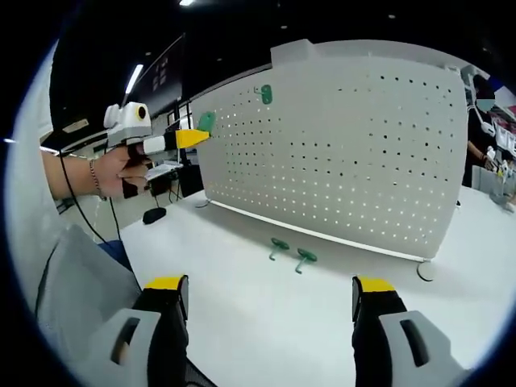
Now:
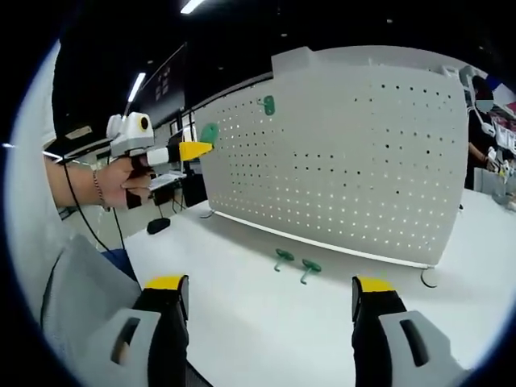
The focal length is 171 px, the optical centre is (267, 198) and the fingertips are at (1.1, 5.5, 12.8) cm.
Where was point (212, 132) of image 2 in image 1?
[210, 120]
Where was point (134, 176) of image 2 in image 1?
[130, 166]
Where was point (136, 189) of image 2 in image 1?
[132, 179]
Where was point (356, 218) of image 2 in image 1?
[353, 208]
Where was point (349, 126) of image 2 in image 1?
[347, 116]
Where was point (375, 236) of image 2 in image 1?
[371, 227]
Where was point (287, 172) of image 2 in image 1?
[284, 161]
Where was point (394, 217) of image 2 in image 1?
[391, 208]
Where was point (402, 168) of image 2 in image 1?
[400, 159]
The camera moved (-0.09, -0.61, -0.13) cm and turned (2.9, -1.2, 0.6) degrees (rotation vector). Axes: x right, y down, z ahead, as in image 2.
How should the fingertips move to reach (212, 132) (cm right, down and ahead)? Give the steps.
Match in image 1: (210, 120)
Lens distortion: too large to triangulate
Depth ≈ 23.3 cm
Right of the camera ≈ -8.1 cm
Down from the camera ≈ -9.8 cm
From the fingertips = (right, down, depth) − fingertips = (-8.1, -9.8, 23.3) − (1.1, 5.5, 12.8) = (-9.2, -15.3, 10.5) cm
Is that point where the fingertips would close? no
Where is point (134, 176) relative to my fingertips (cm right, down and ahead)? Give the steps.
Match in image 1: (130, 166)
Lens distortion: too large to triangulate
Depth ≈ 21.4 cm
Right of the camera ≈ -21.6 cm
Down from the camera ≈ -3.5 cm
From the fingertips = (right, down, depth) − fingertips = (-21.6, -3.5, 21.4) − (1.1, 5.5, 12.8) = (-22.7, -9.0, 8.6) cm
Is that point where the fingertips would close? no
